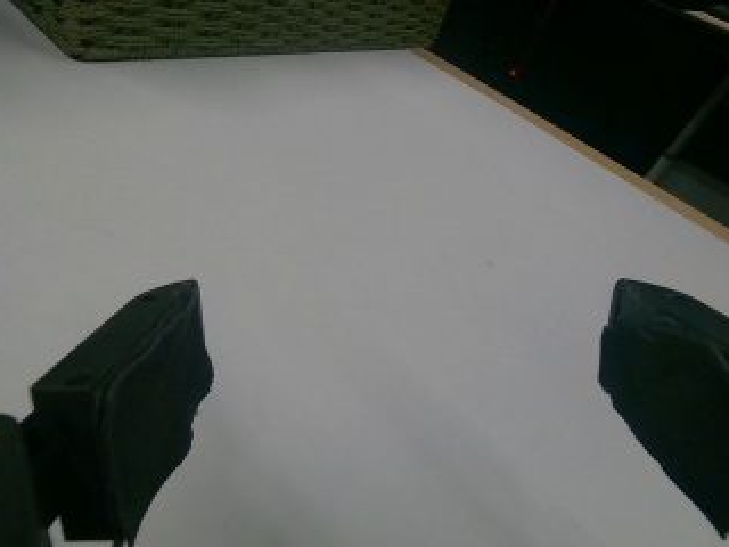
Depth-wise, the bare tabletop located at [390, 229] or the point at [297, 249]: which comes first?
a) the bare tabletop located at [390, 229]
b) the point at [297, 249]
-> b) the point at [297, 249]
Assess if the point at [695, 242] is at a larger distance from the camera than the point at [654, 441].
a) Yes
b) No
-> a) Yes
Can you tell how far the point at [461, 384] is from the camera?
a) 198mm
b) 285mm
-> a) 198mm
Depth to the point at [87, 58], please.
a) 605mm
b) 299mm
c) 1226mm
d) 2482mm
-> b) 299mm
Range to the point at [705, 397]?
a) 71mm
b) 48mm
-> a) 71mm
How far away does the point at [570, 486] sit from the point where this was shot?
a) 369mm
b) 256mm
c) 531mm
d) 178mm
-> d) 178mm
